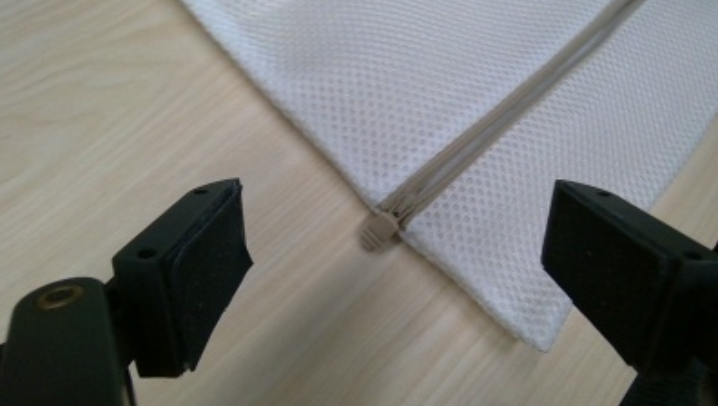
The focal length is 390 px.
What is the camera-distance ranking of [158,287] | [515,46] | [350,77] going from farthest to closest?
[515,46] > [350,77] > [158,287]

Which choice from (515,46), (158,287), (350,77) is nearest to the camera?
(158,287)

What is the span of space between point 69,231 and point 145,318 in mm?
109

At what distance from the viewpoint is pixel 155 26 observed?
0.181m

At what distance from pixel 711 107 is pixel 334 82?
0.214 meters

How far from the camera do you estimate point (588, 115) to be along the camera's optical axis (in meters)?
0.201

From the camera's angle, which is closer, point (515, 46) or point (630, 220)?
point (630, 220)

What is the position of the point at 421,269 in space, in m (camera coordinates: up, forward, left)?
(-0.028, 0.165, -0.026)

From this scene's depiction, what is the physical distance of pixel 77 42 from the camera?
173mm

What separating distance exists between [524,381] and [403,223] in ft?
0.265

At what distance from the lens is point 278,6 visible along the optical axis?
0.194 metres

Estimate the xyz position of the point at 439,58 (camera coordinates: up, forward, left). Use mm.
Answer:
(72, 196, -41)

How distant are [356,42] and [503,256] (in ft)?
0.403

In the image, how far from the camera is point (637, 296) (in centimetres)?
7.3

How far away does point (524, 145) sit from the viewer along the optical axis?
189mm

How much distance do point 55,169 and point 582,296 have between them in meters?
0.187

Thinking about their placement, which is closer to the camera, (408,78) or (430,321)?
(430,321)

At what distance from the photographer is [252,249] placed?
15.8 centimetres

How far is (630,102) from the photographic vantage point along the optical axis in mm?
209

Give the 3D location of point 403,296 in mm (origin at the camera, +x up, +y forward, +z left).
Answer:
(-38, 161, -18)

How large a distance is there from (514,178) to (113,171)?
17.3cm

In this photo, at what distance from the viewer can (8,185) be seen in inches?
5.98

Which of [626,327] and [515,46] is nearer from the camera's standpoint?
[626,327]
